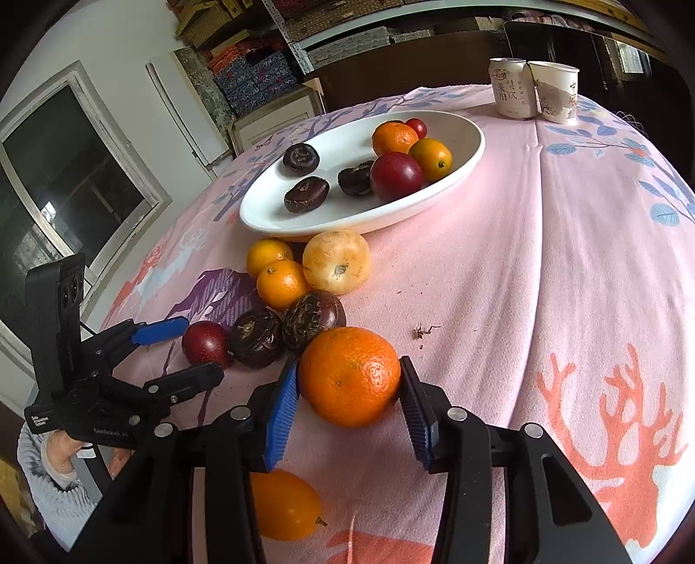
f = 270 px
1. Quick sanity check: the red plum at 205,342 more than 360 mm out from the camera?
no
2. Please report the distance between the lens and pixel 382,103. Tell me briefly.
Somewhere near 439 mm.
3. How far would I have to move to get from the red plum at 205,342 to pixel 382,103 in a straight line? Tell me briefly.
The distance is about 532 mm.
